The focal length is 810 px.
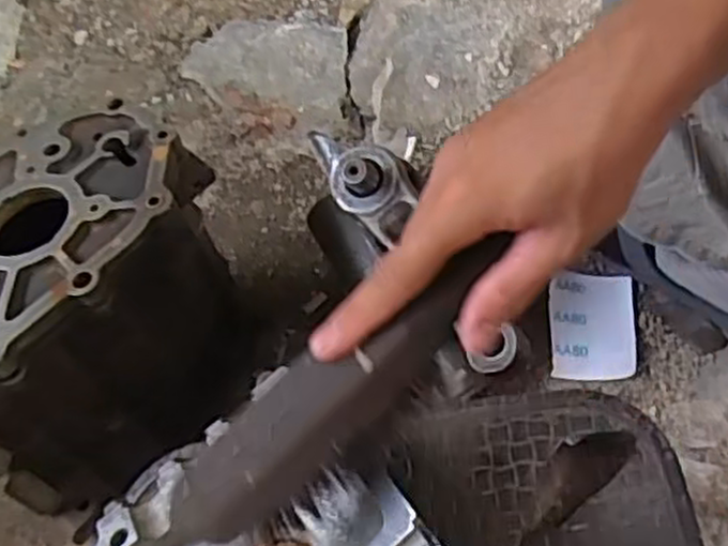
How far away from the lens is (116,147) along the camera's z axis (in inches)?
24.43

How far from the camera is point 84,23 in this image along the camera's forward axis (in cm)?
102.0

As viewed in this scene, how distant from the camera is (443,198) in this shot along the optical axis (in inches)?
12.41

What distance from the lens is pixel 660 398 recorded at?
682mm

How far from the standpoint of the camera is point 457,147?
1.055 ft

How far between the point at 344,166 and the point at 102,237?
0.183 meters

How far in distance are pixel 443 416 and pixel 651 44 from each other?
8.23 inches

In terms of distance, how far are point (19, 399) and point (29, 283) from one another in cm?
7.8

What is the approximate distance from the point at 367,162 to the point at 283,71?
1.395ft

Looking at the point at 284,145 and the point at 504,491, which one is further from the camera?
the point at 284,145

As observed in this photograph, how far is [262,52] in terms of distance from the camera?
2.967 ft

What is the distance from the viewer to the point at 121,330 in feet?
2.015

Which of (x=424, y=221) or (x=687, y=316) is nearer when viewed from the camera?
(x=424, y=221)

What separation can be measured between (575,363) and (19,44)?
766mm

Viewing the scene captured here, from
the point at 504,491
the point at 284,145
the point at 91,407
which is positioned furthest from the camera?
the point at 284,145

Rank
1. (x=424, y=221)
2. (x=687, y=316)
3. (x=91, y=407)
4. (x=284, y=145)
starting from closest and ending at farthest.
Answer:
(x=424, y=221) → (x=91, y=407) → (x=687, y=316) → (x=284, y=145)

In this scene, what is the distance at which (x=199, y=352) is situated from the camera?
0.707 meters

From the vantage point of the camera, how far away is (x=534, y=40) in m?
0.870

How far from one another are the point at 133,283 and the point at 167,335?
0.074 metres

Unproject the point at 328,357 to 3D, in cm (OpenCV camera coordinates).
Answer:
(-1.3, 3.2, 33.2)

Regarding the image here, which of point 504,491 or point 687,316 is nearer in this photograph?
point 504,491

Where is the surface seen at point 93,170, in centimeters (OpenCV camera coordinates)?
(-19.7, -7.8, 61.4)

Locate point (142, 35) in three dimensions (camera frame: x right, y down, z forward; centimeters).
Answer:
(-26.6, -29.0, 98.5)
